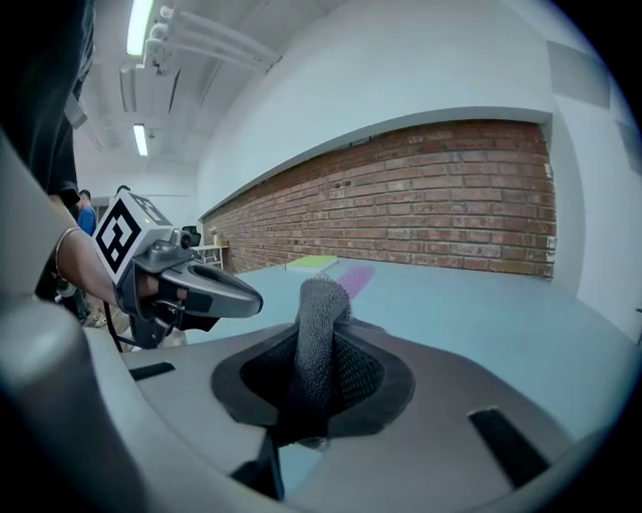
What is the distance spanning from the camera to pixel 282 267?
2.343 feet

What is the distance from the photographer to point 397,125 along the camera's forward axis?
21.43 inches

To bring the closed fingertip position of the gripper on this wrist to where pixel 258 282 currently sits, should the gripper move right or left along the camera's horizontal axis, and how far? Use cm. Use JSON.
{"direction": "left", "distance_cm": 20.3}

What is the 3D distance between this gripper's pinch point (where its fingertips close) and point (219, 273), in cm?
13.5

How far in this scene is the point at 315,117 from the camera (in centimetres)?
76.5

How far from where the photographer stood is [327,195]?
0.947 meters

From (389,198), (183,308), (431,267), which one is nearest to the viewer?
(183,308)

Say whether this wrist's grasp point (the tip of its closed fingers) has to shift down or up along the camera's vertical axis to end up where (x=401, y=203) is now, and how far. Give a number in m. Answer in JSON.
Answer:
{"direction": "up", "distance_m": 0.273}

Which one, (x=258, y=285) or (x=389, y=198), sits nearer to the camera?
(x=258, y=285)

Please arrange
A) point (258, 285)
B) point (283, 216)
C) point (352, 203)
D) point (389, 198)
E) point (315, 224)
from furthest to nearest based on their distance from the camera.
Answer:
point (283, 216), point (315, 224), point (352, 203), point (389, 198), point (258, 285)

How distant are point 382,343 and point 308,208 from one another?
1.058 m

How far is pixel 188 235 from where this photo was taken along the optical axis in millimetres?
152

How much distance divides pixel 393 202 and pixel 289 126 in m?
0.918

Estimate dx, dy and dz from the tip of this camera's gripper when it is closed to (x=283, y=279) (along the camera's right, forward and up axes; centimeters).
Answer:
(-11.7, 43.3, -5.9)

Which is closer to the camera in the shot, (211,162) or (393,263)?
(393,263)

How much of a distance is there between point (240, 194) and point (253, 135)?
2.679 feet

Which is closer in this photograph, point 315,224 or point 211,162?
point 315,224

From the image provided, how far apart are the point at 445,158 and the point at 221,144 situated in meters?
2.967

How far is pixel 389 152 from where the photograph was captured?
2.163ft

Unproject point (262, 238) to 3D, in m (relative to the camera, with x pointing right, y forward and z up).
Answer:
(-0.578, 1.529, 0.103)

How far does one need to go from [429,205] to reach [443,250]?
214 millimetres

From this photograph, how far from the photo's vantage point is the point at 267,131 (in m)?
1.098

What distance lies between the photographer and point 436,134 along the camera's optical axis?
1.620ft

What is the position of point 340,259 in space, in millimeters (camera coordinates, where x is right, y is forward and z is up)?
(136, 864, -60)

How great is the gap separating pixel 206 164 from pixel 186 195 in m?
1.344

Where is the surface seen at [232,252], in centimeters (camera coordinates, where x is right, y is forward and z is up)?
(-135.1, 221.1, -6.8)

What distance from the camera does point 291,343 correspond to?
0.078 metres
